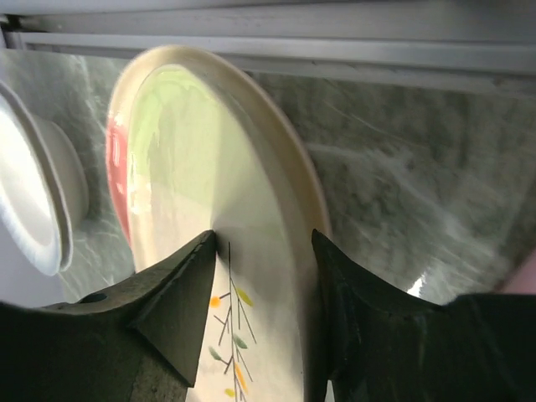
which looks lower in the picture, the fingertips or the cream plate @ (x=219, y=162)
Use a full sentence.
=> The fingertips are lower in the picture.
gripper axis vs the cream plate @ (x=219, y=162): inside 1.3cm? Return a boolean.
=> false
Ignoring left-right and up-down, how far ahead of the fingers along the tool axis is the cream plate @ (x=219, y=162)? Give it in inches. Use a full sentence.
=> Counting only the direction the gripper points, the cream plate @ (x=219, y=162) is ahead of the jaw tips by 0.9in.
